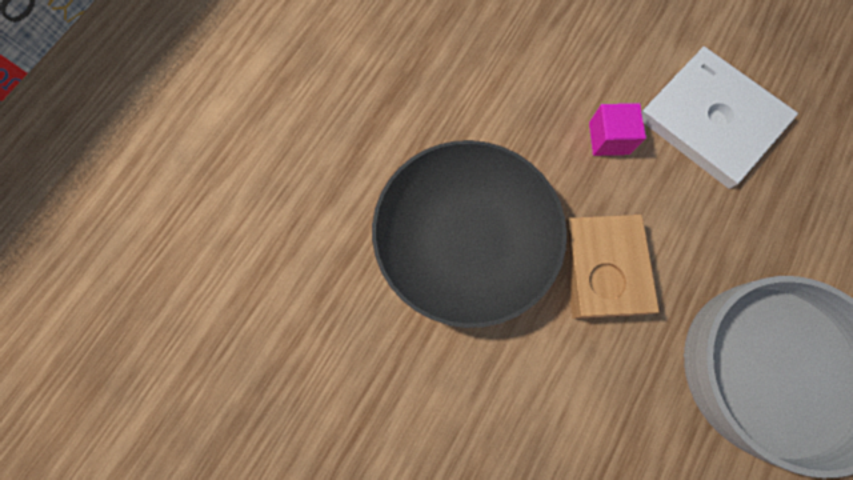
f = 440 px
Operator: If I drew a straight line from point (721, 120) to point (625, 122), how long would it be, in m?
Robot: 0.102 m
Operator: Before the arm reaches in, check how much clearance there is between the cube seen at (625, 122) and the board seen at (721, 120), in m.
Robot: 0.012 m
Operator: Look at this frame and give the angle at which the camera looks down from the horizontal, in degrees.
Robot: 76°
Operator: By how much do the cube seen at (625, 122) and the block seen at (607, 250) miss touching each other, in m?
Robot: 0.059 m
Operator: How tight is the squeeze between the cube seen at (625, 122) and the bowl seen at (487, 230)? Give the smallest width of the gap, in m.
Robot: 0.061 m
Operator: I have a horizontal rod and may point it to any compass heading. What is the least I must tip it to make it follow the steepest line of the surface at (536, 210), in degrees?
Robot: 48°
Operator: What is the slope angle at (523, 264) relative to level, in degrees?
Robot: 35°
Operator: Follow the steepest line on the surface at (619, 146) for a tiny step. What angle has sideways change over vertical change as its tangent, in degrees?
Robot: 1°
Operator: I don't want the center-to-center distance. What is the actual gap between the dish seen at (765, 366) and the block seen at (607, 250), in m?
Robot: 0.032 m
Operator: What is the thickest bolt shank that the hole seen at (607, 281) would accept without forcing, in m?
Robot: 0.027 m
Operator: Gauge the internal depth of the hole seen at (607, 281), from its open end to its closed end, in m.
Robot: 0.005 m
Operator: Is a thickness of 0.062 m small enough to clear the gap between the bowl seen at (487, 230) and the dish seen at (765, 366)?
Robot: yes
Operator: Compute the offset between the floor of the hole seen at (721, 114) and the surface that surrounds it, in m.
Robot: 0.010 m
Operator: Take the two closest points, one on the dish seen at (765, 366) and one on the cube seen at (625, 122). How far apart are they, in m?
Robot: 0.129 m
